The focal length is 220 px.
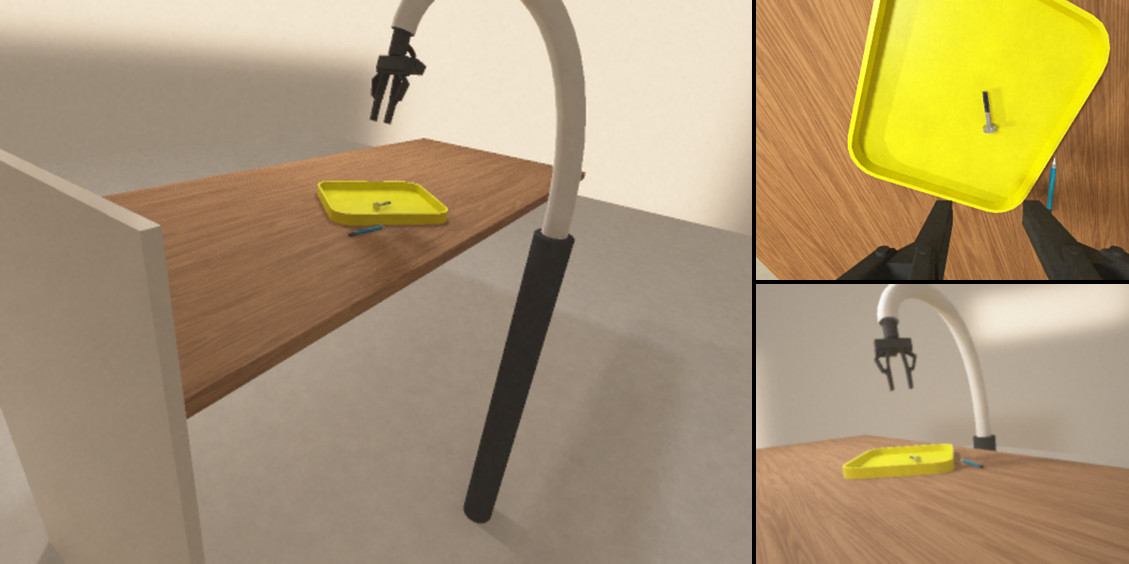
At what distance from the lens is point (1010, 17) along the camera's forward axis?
0.901 ft

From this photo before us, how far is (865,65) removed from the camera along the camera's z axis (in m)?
0.285

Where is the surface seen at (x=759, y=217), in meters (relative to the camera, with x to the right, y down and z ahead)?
(-0.307, 0.134, 0.412)

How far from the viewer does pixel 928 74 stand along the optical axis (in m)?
0.305

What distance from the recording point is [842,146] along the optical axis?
35.4cm

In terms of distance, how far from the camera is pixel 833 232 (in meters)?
0.416

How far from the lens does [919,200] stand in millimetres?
381

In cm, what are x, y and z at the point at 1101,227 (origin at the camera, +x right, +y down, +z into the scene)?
(30.1, 16.6, 37.8)

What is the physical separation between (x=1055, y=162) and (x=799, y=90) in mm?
382

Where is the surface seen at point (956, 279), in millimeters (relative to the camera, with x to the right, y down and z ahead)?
(32, 295, 446)

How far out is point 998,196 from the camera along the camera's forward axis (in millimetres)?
364

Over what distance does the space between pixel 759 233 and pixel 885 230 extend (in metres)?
0.218

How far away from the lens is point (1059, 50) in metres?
0.281

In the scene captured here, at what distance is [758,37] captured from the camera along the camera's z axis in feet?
1.018

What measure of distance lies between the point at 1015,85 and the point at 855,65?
0.683 feet
